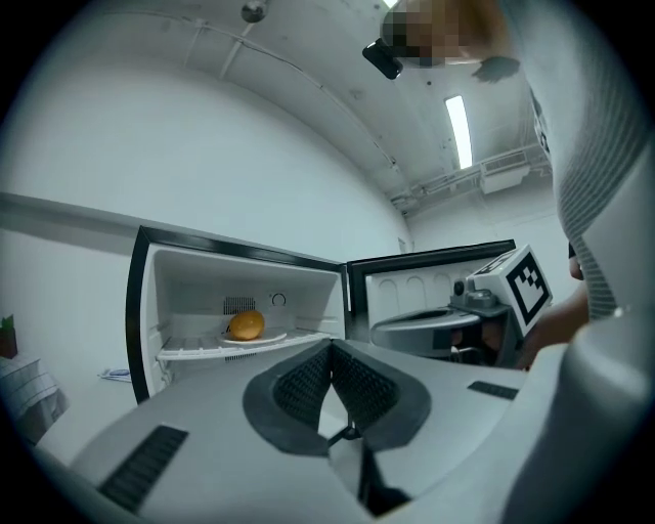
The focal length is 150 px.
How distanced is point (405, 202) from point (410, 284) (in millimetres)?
3122

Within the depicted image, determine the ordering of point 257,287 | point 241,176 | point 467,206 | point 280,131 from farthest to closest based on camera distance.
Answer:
1. point 467,206
2. point 280,131
3. point 241,176
4. point 257,287

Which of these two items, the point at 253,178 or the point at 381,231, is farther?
the point at 381,231

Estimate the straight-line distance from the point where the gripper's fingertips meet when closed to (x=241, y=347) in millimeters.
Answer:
244

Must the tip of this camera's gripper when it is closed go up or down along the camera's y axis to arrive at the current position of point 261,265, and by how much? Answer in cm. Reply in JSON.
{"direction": "up", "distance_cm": 4.7}

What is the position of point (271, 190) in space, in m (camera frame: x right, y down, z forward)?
(-0.419, -0.519, 1.031)

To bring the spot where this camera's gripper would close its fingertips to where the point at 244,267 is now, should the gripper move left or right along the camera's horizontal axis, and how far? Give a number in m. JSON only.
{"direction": "left", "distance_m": 0.157}

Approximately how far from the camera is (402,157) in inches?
79.09

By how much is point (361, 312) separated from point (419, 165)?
284.1 cm

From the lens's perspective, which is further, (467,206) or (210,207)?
(467,206)

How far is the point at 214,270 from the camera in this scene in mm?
235

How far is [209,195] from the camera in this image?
2.344 feet

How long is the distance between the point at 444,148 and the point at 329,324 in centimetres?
291.8

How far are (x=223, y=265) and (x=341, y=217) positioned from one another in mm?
1437

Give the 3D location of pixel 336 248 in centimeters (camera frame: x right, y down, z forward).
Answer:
(6.4, -12.6, 141.3)

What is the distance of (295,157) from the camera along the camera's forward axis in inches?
49.68

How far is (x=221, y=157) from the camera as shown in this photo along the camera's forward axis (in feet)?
2.556

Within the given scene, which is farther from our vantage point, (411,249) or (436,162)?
(411,249)

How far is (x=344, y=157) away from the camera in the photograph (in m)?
1.928

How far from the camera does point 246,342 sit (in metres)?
0.265

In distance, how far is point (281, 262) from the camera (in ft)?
0.920

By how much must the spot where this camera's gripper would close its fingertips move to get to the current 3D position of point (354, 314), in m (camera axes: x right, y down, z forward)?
(0.050, 0.068, 0.230)

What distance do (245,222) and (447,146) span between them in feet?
9.441

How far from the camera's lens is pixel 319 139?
1616mm

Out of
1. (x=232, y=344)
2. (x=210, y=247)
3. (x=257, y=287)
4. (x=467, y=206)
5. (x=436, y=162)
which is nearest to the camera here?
(x=210, y=247)

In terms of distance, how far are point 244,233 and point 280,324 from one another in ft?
2.102

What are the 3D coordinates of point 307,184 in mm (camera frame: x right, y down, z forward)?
(-195, -698, 1302)
